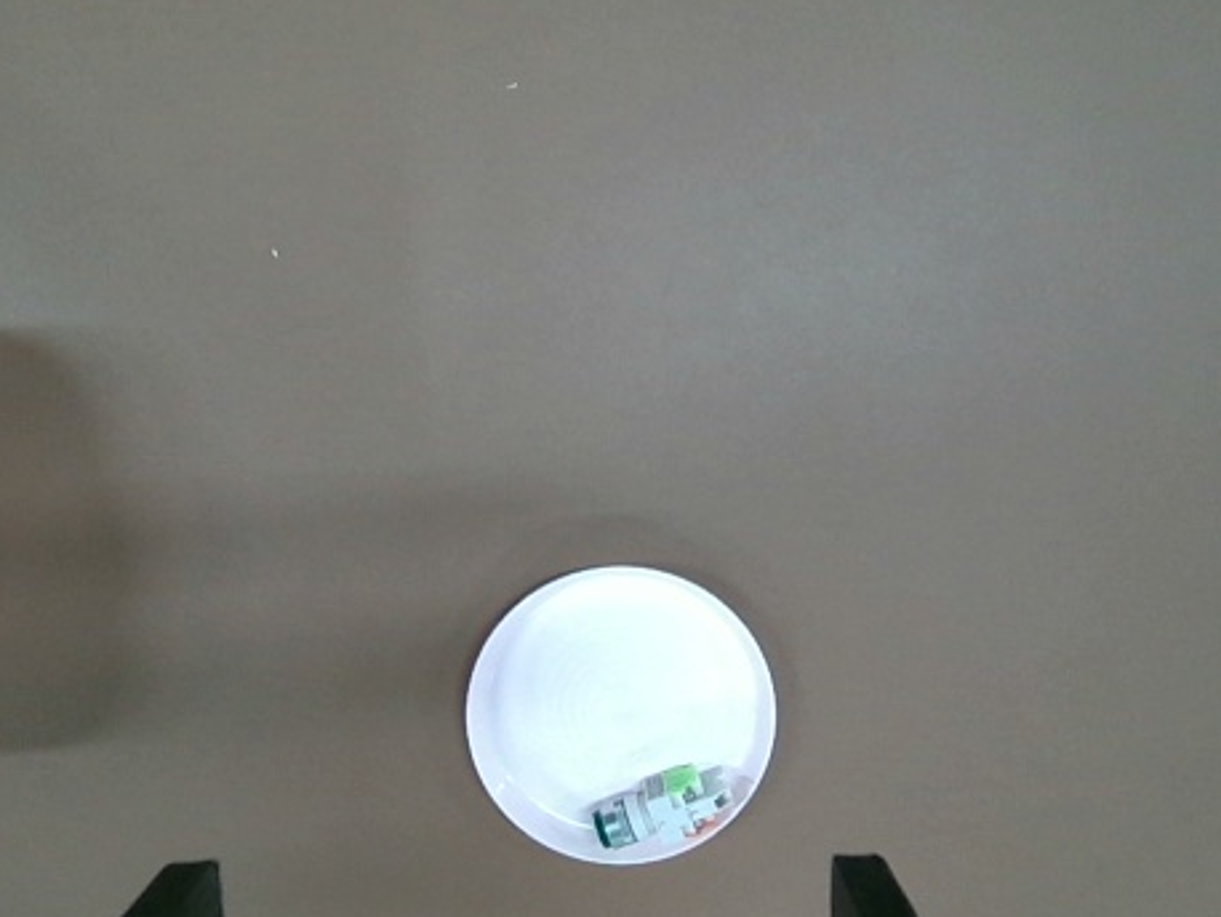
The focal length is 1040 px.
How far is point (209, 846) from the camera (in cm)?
64.5
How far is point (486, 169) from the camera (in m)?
0.591
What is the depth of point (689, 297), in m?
0.599
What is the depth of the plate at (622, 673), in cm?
62.3
